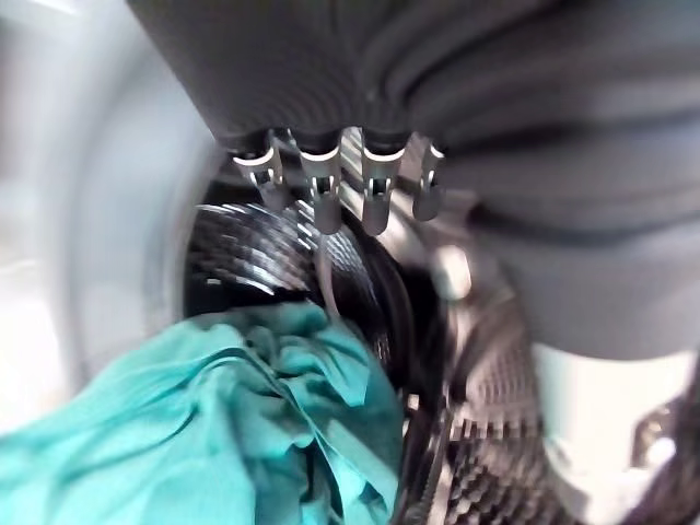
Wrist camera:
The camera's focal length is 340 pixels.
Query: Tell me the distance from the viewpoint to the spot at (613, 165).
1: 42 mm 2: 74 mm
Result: 1
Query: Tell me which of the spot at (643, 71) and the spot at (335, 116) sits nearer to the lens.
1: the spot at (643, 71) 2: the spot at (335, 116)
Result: 1
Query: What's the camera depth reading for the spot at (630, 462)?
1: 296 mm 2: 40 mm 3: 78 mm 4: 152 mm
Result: 3
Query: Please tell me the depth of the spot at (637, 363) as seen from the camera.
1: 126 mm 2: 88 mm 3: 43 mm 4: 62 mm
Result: 4
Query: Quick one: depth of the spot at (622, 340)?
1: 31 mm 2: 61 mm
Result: 2
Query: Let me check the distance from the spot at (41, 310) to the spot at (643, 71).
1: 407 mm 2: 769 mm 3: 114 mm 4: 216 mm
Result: 4
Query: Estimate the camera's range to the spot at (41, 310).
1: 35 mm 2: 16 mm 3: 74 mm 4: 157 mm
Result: 4
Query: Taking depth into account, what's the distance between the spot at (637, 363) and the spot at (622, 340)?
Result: 6 mm
